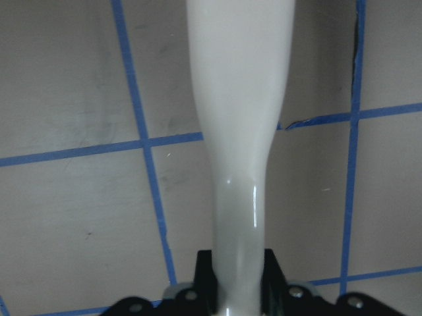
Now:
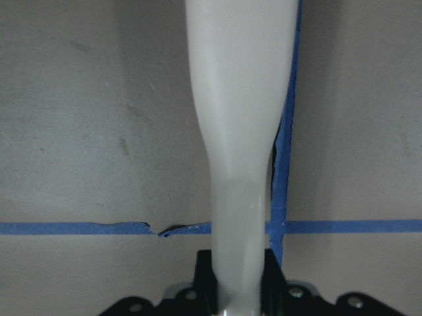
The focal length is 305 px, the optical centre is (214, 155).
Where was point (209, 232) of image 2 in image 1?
[315, 124]
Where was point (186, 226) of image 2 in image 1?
[302, 121]
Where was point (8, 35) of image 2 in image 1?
hidden
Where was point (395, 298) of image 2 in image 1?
out of view
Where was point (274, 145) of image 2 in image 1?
[352, 64]
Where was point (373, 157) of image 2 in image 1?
[405, 64]
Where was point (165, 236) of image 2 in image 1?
[289, 129]
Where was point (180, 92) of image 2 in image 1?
[302, 38]
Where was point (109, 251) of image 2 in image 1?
hidden
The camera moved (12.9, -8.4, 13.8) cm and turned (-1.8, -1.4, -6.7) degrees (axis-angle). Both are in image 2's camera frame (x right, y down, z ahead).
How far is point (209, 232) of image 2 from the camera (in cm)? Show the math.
Same point in image 1: (315, 124)
Lens distortion: small
Corrected for the turn = (315, 124) rotated by (1.8, 1.4, 6.7) degrees = (327, 127)
Disparity in x = 327 − 209 = 118 px
Pixels from centre = 327 − 214 = 113 px
Depth = (focal length × move right − pixels from centre × move ahead) / disparity = (305 × 12.9 − 113 × 13.8) / 118 = (3934.5 − 1559.4) / 118 = 2375.1 / 118 = 20.1 cm
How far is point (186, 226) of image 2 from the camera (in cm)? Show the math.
Same point in image 1: (302, 121)
Lens distortion: small
Corrected for the turn = (302, 121) rotated by (1.8, 1.4, 6.7) degrees = (314, 122)
Disparity in x = 314 − 186 = 128 px
Pixels from centre = 314 − 214 = 100 px
Depth = (focal length × move right − pixels from centre × move ahead) / disparity = (305 × 12.9 − 100 × 13.8) / 128 = (3934.5 − 1380) / 128 = 2554.5 / 128 = 20.0 cm
